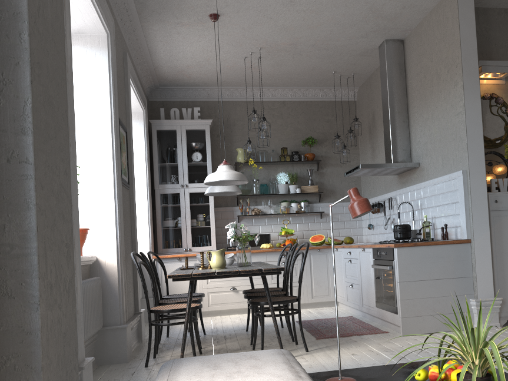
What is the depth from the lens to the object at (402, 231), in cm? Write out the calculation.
Opposite edges: (393, 232), (411, 232)
True size across the view ≈ 17.7 cm
Size in pixels = 411 - 393 = 18 px
Focal length ≈ 520 px
Distance = focal length * true size / size in pixels = 520 * 17.7 / 18 = 511.3 cm
